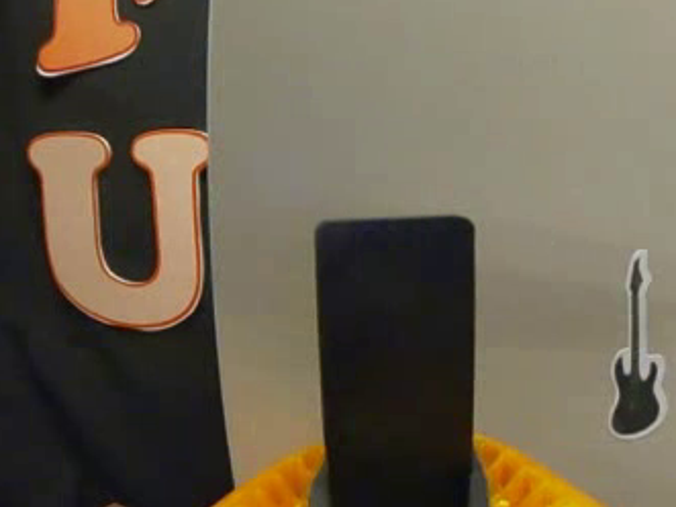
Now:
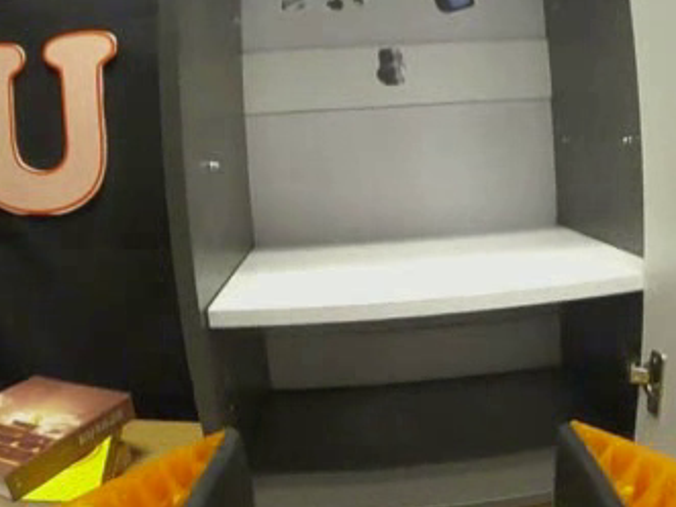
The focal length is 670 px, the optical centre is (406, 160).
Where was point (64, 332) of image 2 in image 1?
[158, 449]
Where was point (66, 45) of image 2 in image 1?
[157, 144]
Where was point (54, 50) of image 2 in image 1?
[143, 147]
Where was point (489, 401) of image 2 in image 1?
out of view
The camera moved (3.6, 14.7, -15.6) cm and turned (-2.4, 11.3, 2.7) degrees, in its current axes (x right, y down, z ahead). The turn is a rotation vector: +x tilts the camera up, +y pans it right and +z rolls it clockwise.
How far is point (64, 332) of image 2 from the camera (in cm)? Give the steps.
In image 1: (158, 449)
Lens distortion: too large to triangulate
Depth ≈ 88.2 cm
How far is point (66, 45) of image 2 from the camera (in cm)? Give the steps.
In image 1: (157, 144)
Lens distortion: too large to triangulate
Depth ≈ 86.2 cm
